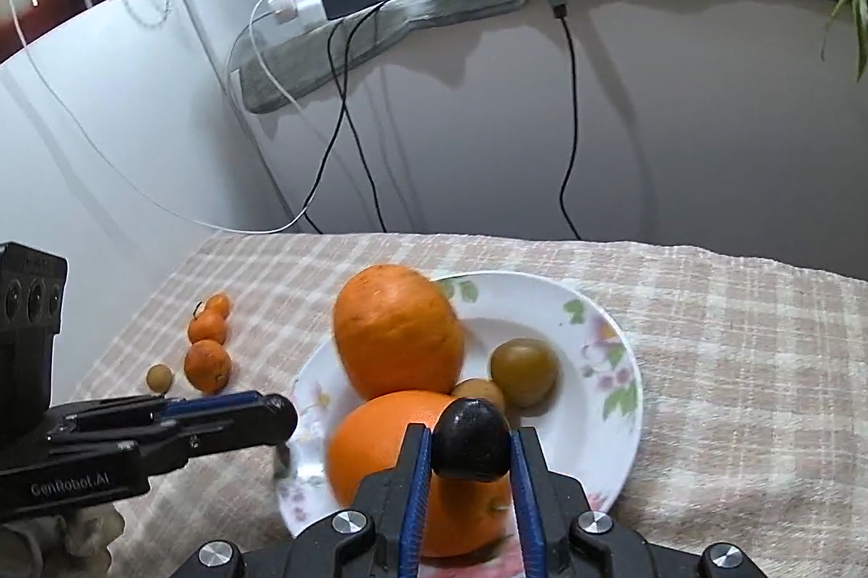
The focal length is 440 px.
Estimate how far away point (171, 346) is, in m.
0.36
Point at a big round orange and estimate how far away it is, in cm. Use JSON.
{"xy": [397, 333], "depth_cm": 17.8}
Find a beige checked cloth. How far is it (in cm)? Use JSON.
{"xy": [819, 429], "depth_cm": 15.7}
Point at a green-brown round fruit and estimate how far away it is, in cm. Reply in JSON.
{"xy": [524, 365], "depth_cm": 20.1}
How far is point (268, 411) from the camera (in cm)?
17.6
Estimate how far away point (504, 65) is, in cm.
36.0
